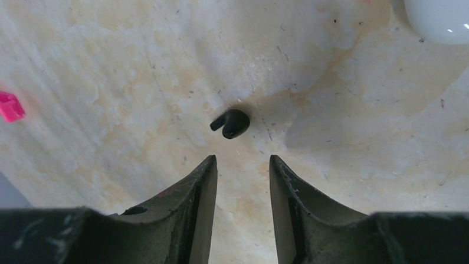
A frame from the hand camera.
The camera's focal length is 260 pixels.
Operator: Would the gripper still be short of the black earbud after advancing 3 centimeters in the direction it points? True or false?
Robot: False.
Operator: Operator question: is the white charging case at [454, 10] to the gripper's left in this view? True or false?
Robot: False.
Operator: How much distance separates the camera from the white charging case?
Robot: 8 centimeters.
